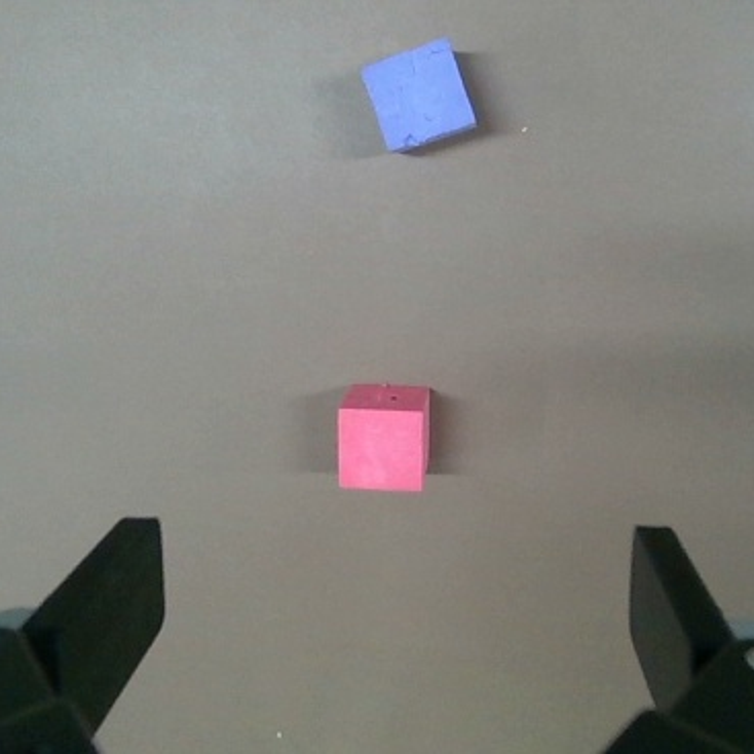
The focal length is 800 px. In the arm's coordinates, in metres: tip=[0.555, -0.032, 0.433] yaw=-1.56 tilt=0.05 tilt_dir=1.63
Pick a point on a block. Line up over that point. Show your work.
Block: at (381, 416)
Where the gripper would land: (463, 300)
Gap right in the image ≈ -0.057 m
Gap up in the image ≈ -0.072 m
Image right, in the arm's axes = (cos(yaw), sin(yaw)) = (cos(-1.56), sin(-1.56)) = (0.011, -1.000)
Image up, in the arm's axes = (-sin(yaw), cos(yaw)) = (1.000, 0.011)
Move = gap right × image right + gap up × image up = -0.057 × (0.011, -1.000) + (-0.072) × (1.000, 0.011) = (-0.073, 0.056) m
Target = tip + move = (0.555, -0.032) + (-0.073, 0.056) = (0.482, 0.024) m
Distance to move = √((-0.073)² + 0.056²) = 0.092 m
Lined up already (within 0.02 m)? 0.092 ≥ 0.02, so no
